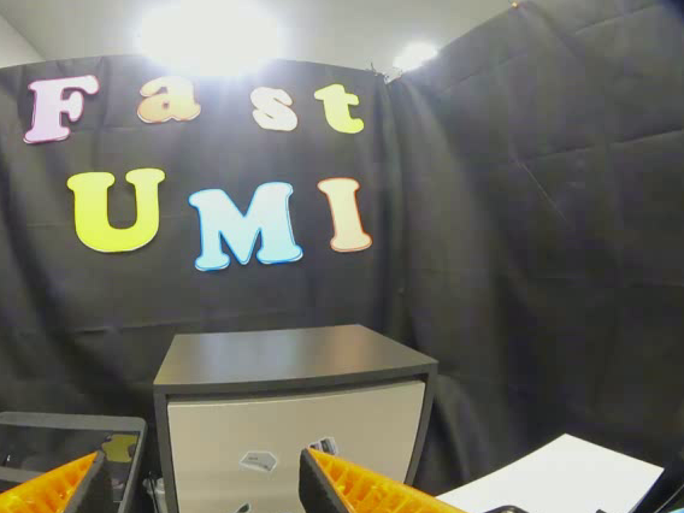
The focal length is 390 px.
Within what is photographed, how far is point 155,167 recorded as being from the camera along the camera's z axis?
1.17m

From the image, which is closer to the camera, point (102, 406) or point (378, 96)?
point (102, 406)

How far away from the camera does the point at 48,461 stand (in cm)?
46.2

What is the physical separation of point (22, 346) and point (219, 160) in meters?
0.95

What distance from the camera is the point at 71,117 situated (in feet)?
3.35

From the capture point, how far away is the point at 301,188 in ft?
4.51

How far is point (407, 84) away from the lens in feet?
5.12

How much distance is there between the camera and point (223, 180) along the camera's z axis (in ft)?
4.15

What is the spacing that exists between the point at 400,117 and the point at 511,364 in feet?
3.81

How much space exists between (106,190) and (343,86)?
1127mm

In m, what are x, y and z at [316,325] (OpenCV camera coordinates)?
(-0.081, 0.261, 1.293)

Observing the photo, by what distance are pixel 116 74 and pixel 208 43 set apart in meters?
1.36

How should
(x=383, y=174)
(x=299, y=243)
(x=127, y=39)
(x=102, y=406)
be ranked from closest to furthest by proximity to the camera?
1. (x=102, y=406)
2. (x=299, y=243)
3. (x=383, y=174)
4. (x=127, y=39)

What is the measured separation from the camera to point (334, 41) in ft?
8.35

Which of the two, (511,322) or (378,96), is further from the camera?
(378,96)

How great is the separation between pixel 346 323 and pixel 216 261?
1.642 feet

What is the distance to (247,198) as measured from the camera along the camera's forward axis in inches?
50.66

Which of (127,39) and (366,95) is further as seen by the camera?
(127,39)

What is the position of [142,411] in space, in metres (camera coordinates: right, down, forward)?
(-0.562, 0.527, 0.966)

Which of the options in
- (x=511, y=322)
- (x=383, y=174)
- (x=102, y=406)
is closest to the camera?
(x=102, y=406)

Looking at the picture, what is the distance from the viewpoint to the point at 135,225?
43.62 inches

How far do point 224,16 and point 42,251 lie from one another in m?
2.26

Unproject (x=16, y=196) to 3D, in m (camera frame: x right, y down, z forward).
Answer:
(-0.944, -0.243, 0.875)
